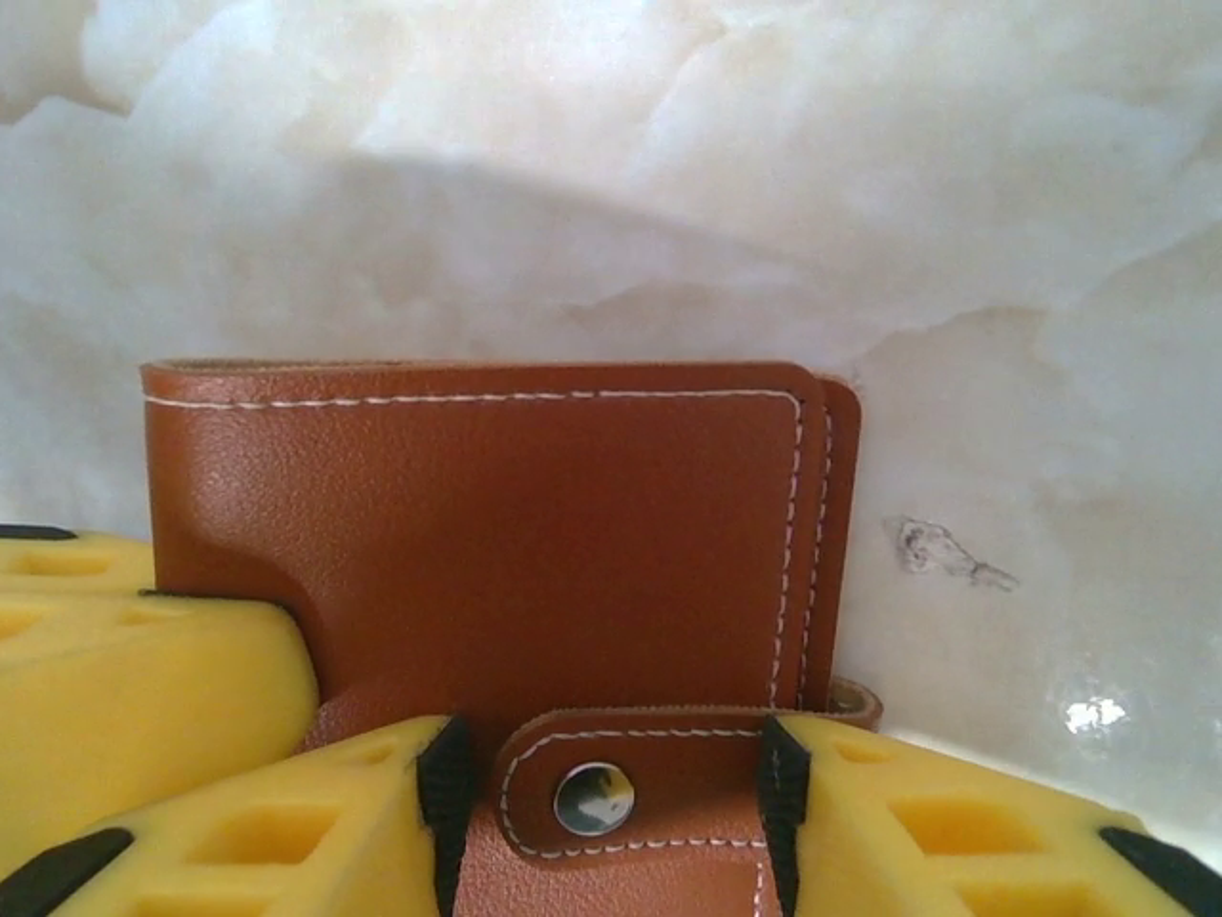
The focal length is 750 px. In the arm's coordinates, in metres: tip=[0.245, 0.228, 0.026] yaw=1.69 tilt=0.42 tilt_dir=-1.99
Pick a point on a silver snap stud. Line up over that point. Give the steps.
Silver snap stud: pixel (596, 797)
Going straight down, the gripper lands at: (616, 750)
Gap right in the picture ≈ 0.000 m
Gap up in the picture ≈ -0.004 m
Picture right, in the arm's axes = (cos(yaw), sin(yaw)) = (cos(1.69), sin(1.69)) = (-0.119, 0.993)
Picture up, in the arm's axes = (-sin(yaw), cos(yaw)) = (-0.993, -0.119)
Move = gap right × picture right + gap up × picture up = 0.000 × (-0.119, 0.993) + (-0.004) × (-0.993, -0.119) = (0.004, 0.000) m
New position = tip + move = (0.245, 0.228) + (0.004, 0.000) = (0.249, 0.228) m
Distance to move = √(0.004² + 0.000²) = 0.004 m
Lined up to begin with (within 0.02 m)? 0.004 < 0.02, so yes
